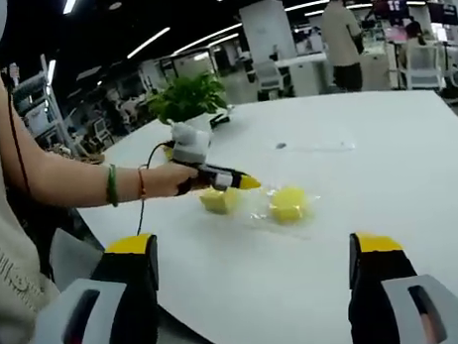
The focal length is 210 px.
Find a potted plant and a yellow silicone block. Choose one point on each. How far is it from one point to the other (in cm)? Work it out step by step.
Potted plant: pixel (187, 101), depth: about 88.1 cm
Yellow silicone block: pixel (288, 205), depth: about 40.6 cm
Gap in the image plane: about 47.7 cm
Depth gap = 88.1 - 40.6 = 47.5 cm
Distance = sqrt(gap in the image plane^2 + depth gap^2) = sqrt(47.7^2 + 47.5^2) = 67.3 cm
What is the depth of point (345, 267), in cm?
27.7
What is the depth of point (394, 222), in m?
0.313
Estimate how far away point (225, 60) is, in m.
5.600
